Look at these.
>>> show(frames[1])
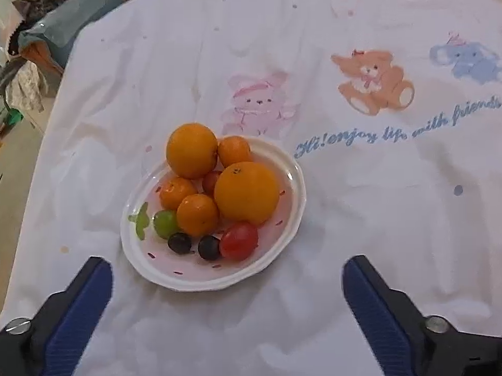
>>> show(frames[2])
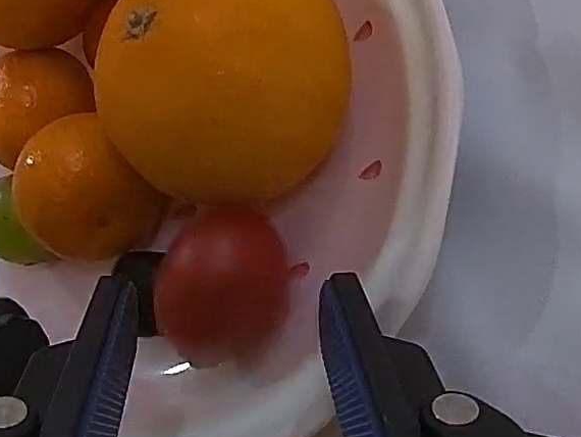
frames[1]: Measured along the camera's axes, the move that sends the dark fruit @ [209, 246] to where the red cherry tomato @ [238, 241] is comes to 3 cm right, 1 cm up and 1 cm back.
